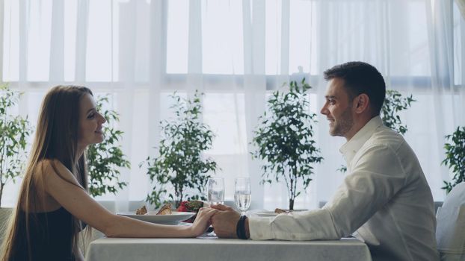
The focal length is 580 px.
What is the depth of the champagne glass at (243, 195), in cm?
199.6
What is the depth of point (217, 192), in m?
1.994
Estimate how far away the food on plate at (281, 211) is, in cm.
194.2
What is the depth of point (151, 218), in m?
1.755
